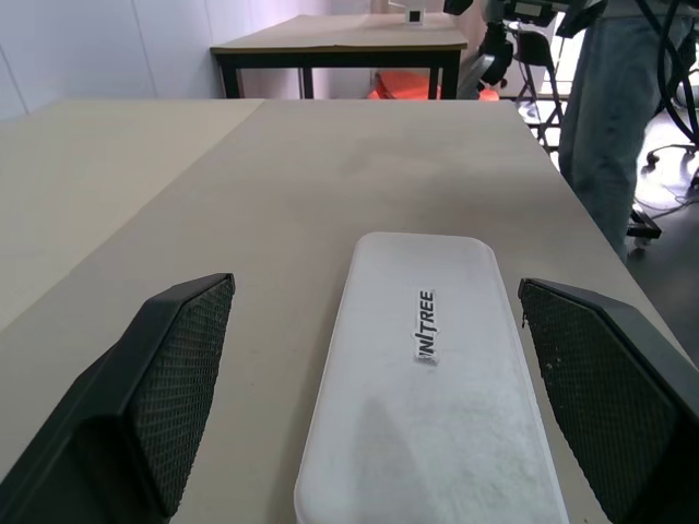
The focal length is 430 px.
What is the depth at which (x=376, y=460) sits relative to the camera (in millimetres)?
151

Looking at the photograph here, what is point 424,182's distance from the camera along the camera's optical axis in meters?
0.41

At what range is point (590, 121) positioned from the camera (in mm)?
960

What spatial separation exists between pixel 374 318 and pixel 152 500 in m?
0.16

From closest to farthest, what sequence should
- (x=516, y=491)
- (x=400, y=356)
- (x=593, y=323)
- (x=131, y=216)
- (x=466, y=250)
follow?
(x=593, y=323), (x=516, y=491), (x=400, y=356), (x=466, y=250), (x=131, y=216)

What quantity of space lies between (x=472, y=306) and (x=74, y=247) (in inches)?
11.52

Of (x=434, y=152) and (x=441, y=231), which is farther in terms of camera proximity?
(x=434, y=152)

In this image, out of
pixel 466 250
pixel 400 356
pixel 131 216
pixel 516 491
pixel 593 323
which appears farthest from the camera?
pixel 131 216

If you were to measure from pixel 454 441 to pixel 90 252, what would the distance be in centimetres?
29.0

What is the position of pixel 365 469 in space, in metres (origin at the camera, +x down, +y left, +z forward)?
(0.071, -0.006, 0.149)

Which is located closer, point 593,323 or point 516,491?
point 593,323

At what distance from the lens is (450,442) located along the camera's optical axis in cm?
15.7

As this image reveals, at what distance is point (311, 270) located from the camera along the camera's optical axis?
285mm

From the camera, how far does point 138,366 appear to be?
2.43 inches

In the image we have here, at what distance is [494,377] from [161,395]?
151 mm

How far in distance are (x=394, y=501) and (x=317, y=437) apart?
0.04 meters

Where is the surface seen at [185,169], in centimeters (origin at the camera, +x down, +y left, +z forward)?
(-10.3, 17.3, 45.6)

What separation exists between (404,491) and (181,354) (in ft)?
0.34

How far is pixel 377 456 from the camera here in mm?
152

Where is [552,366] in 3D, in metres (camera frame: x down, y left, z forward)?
(0.021, -0.043, 0.090)

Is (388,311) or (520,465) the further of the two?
(388,311)

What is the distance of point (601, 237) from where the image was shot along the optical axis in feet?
1.01

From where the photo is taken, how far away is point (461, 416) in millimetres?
166
